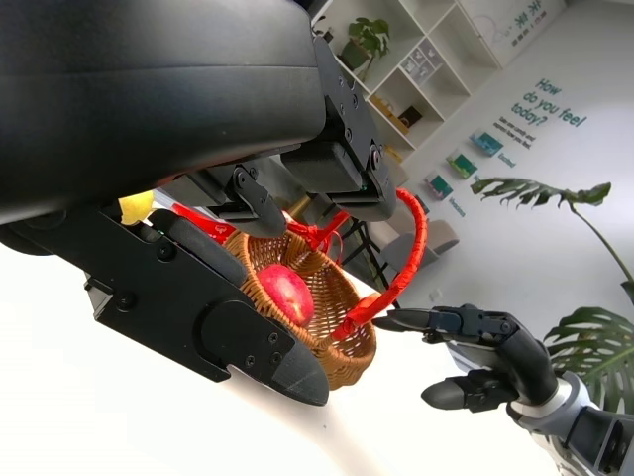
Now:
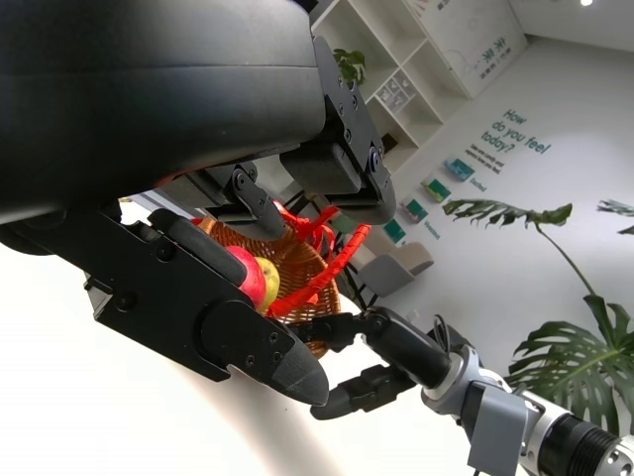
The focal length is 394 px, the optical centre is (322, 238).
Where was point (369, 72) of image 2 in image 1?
[392, 42]
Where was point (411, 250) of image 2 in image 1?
[435, 228]
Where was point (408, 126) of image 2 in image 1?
[433, 98]
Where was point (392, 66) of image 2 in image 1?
[418, 35]
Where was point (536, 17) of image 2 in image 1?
out of view
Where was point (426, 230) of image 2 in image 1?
[451, 207]
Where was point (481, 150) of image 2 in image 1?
[511, 123]
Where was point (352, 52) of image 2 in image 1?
[375, 20]
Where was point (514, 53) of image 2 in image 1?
[550, 16]
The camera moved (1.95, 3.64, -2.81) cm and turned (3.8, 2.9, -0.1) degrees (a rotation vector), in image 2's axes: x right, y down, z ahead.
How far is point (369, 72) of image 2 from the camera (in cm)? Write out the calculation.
In image 1: (392, 42)
Lens distortion: small
Without the rotation = (392, 42) rotated by (-3.8, -2.9, 0.1) degrees = (370, 75)
Parallax in y = 75 − 72 = 3 px, too small to triangulate
Depth by eye ≈ 394.6 cm
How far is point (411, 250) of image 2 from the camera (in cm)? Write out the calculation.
In image 1: (435, 228)
Lens distortion: small
Without the rotation = (435, 228) rotated by (-3.8, -2.9, 0.1) degrees = (414, 254)
Parallax in y = 254 − 250 = 4 px, too small to triangulate
Depth by eye ≈ 308.3 cm
